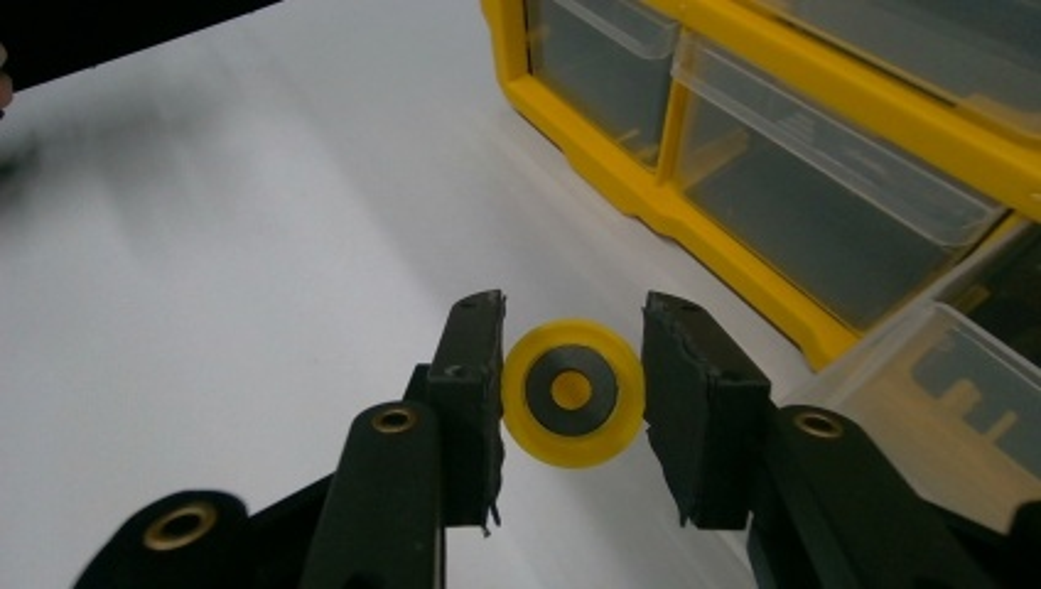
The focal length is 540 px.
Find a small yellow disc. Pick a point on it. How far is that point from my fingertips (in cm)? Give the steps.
Where the fingertips would meet: pixel (561, 325), depth ≈ 11.2 cm
Small yellow disc: pixel (583, 386), depth ≈ 8.8 cm
Ahead = object depth - fingertip depth = 8.8 - 11.2 = -2.4 cm
Right of the fingertips ≈ 0.2 cm
Down from the fingertips ≈ 0.9 cm
Distance = √(ahead² + right² + down²) = √((-2.4)² + 0.2² + 0.9²) = 2.6 cm
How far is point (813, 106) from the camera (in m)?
0.168
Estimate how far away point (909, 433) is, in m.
0.167
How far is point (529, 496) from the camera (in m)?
0.210
